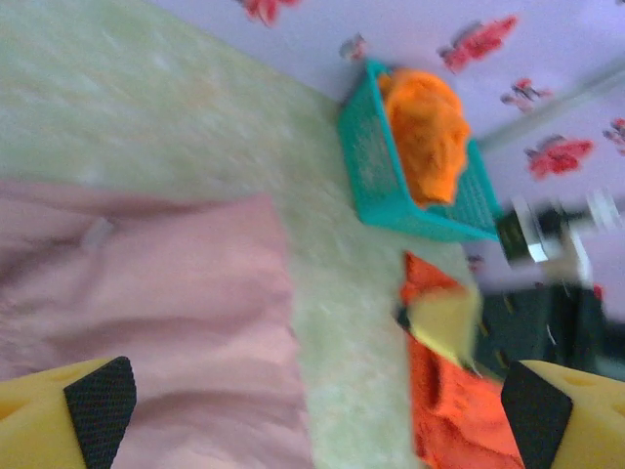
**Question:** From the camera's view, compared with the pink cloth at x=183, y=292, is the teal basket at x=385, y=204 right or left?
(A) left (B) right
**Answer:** B

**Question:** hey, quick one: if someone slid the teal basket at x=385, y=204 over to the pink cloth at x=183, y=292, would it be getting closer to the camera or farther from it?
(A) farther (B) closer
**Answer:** B

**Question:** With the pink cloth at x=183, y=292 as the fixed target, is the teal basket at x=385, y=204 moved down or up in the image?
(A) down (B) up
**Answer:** A

